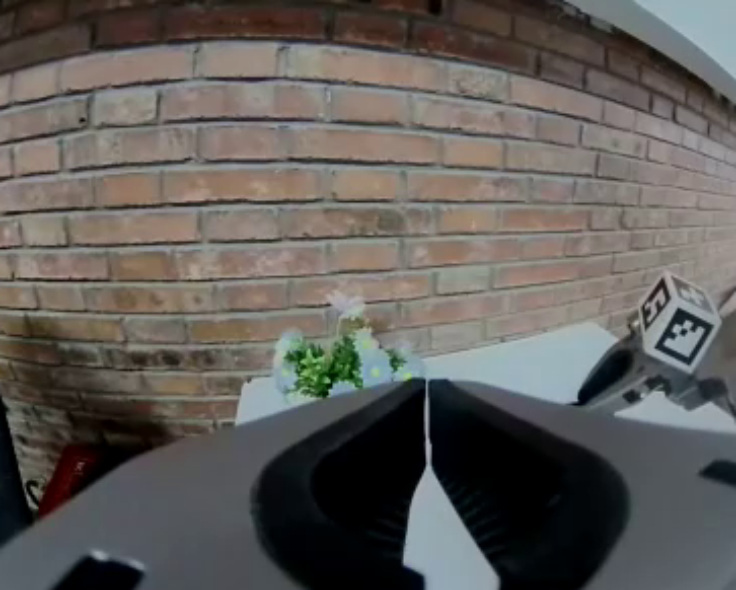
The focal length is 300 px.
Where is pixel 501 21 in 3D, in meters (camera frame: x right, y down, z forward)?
(0.212, -0.451, 0.349)

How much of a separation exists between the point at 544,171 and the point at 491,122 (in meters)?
0.152

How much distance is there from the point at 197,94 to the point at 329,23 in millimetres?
215

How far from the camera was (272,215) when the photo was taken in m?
0.451

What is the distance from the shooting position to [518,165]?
1.552 ft

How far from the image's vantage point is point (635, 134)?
0.476m

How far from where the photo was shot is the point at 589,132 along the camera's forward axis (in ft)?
1.513

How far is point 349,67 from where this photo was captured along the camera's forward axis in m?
0.368

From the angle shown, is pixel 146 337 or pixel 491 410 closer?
pixel 491 410

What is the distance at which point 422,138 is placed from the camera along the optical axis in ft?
1.410

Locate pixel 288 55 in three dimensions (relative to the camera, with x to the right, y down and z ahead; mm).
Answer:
(-125, -329, 350)

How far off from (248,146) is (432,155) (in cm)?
28.4

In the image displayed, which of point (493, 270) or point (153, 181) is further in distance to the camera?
point (493, 270)

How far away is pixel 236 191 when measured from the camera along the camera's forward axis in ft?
1.399

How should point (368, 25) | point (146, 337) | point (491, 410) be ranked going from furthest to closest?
point (146, 337) > point (368, 25) > point (491, 410)

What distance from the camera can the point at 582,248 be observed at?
582mm

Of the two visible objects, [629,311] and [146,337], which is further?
[629,311]

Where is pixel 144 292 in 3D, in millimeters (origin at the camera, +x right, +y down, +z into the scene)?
(-372, 9, 472)

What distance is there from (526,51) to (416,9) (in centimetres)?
21.2

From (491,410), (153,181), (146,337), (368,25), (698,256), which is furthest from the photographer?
(698,256)

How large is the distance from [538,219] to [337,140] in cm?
41.0

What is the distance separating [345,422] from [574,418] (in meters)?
0.062

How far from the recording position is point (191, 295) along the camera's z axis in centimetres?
48.6
